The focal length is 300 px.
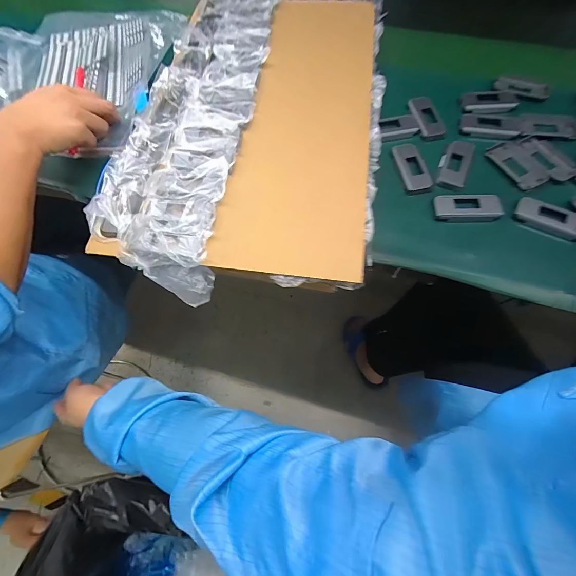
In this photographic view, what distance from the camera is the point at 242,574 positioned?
230 millimetres

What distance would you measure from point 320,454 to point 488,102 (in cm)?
49.9

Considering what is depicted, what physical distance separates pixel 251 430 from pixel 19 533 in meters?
0.907

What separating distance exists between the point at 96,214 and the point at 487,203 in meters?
0.447

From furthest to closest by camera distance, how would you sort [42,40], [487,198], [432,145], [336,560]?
[42,40], [432,145], [487,198], [336,560]

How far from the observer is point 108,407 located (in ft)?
1.274

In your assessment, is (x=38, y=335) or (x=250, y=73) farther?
(x=38, y=335)

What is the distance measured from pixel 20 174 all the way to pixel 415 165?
1.540 feet

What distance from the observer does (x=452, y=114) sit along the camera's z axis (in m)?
0.417

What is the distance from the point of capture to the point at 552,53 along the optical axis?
510mm

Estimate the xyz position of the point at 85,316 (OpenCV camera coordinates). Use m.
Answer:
(-0.398, 0.056, 0.596)

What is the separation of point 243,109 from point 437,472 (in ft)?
1.413

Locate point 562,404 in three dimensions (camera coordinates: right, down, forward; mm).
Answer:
(216, 92, 238)

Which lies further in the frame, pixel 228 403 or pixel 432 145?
pixel 228 403

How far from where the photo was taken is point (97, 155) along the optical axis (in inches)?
16.54

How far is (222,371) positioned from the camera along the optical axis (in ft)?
3.299

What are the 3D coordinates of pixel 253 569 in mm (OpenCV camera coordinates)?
(-26, 210, 226)

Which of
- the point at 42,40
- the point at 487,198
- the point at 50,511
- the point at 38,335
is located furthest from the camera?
the point at 50,511

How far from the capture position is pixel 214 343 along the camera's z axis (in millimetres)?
1008

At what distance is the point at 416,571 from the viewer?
0.147 m

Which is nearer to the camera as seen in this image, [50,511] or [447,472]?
[447,472]

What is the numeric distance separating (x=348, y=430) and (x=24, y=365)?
80.6cm

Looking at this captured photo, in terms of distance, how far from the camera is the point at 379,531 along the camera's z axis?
0.166 m
